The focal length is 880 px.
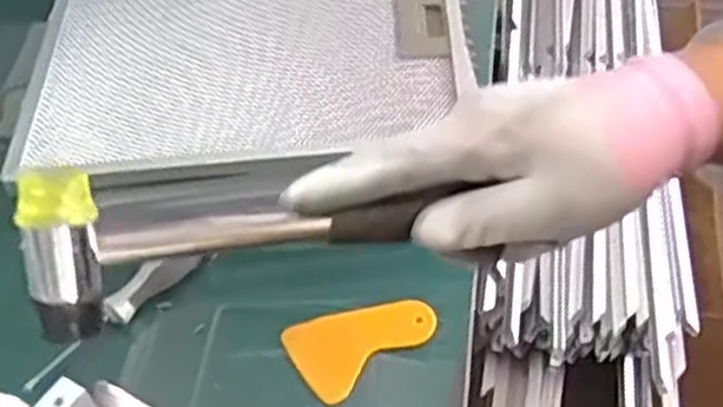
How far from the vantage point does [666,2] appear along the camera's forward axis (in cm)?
162.5

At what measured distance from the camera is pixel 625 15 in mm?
1039

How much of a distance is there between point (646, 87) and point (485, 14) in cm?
56.3

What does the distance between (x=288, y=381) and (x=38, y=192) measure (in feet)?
1.044

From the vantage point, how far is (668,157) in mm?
354

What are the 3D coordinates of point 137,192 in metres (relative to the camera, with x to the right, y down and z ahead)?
(-0.159, -0.007, 0.661)

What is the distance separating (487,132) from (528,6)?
672mm

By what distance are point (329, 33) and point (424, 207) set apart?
50.5 centimetres

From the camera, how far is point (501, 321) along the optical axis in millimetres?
739

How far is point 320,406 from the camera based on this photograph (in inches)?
23.40

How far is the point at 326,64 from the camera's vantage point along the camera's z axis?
2.770 ft

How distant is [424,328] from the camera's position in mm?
625

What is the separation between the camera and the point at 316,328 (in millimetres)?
634

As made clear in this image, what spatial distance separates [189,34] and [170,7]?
0.028 metres

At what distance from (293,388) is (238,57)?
1.214ft

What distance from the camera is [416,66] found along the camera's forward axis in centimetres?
71.7

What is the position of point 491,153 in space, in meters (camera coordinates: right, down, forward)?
(0.052, -0.019, 0.349)

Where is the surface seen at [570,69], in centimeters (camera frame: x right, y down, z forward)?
(22.8, -14.5, 94.9)
